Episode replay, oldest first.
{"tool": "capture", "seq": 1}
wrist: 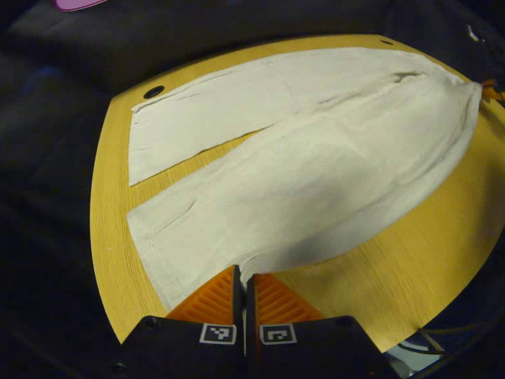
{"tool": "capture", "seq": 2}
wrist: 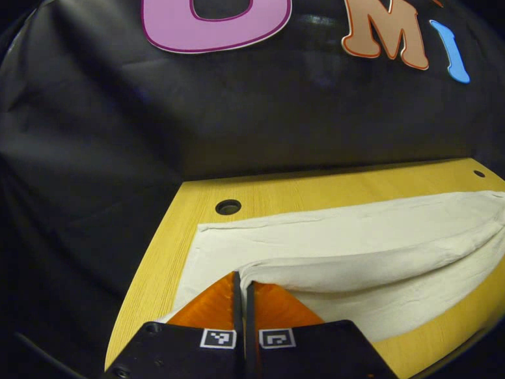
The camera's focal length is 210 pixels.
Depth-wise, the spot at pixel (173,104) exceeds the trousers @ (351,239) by 50 mm.
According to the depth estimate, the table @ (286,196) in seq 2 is 417 mm from the camera.
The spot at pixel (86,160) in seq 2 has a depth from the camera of 348 mm.
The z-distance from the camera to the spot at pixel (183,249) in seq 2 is 303 mm.
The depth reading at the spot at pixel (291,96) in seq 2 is 321 mm.
